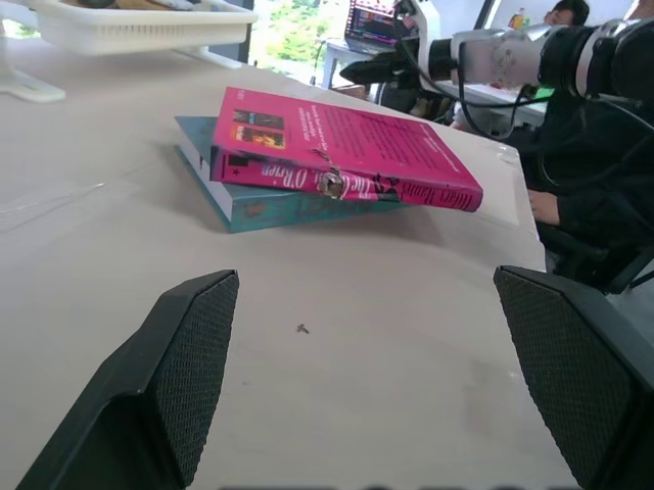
Operator: What's the distance from my viewpoint to pixel 184,170? (Unit: inches) Roughly is fine. Digits only.
Robot: 14
Operator: Can you see whether pixel 158,410 or pixel 336,412 is farther from the camera?
Robot: pixel 336,412
Operator: Depth of pixel 129,189 from the viewer? (Unit: inches) Roughly is fine. Digits only.
Robot: 13
Operator: Please report the distance between the lens and pixel 425,251. (Unit: inches) Roughly is fine. Digits only.
Robot: 14
